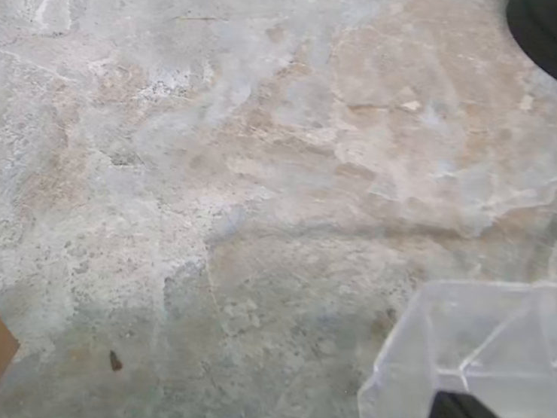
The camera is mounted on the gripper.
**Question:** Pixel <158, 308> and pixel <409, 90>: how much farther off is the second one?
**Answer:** 7.4 cm

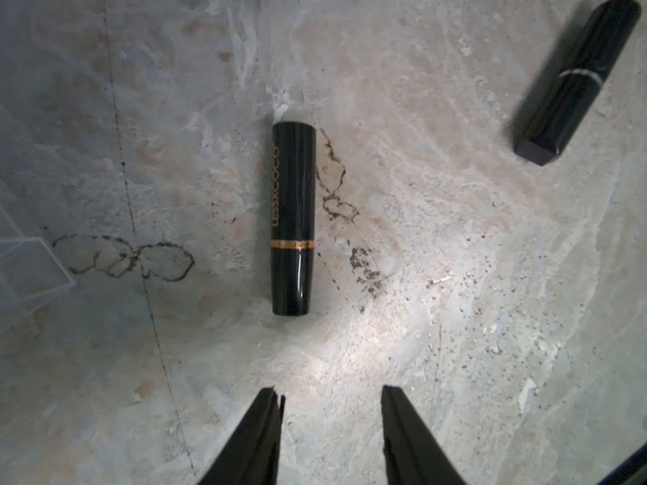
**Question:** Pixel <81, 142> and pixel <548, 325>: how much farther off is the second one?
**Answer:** 3.4 cm

